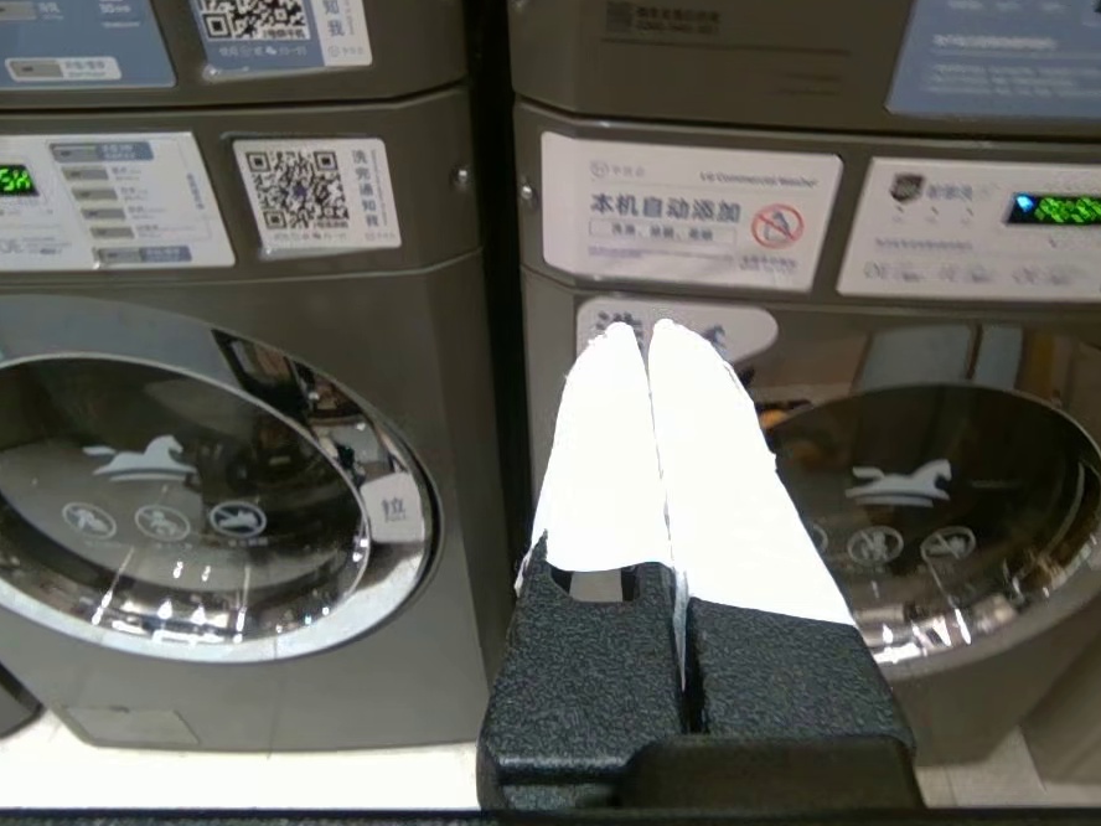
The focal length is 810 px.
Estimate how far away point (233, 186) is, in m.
0.556
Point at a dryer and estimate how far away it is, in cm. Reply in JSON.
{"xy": [143, 424], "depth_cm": 73.3}
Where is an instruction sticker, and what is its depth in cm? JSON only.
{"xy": [704, 216], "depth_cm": 55.2}
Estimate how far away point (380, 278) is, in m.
0.621
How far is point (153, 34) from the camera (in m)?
0.479
